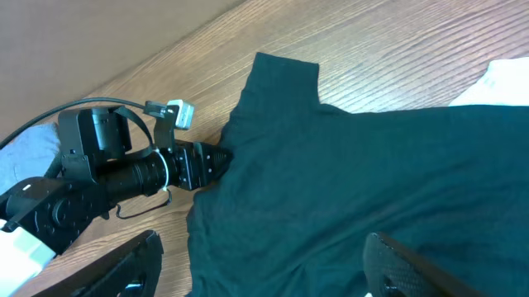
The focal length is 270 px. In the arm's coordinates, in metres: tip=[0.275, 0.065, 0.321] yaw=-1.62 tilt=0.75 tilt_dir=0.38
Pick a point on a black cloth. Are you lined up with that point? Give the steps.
Black cloth: pixel (414, 174)
Spot straight below the gripper: (343, 221)
Gap right in the image ≈ 0.099 m
Gap up in the image ≈ 0.065 m
Image right, in the arm's axes = (cos(yaw), sin(yaw)) = (cos(-1.62), sin(-1.62)) = (-0.049, -0.999)
Image up, in the arm's axes = (-sin(yaw), cos(yaw)) = (0.999, -0.049)
Move = gap right × image right + gap up × image up = 0.099 × (-0.049, -0.999) + 0.065 × (0.999, -0.049) = (0.060, -0.102) m
New position = tip + move = (0.275, 0.065) + (0.060, -0.102) = (0.335, -0.037) m
Length of the move = √(0.060² + (-0.102)²) = 0.118 m
Lined up (within 0.02 m)? 0.118 ≥ 0.02, so no
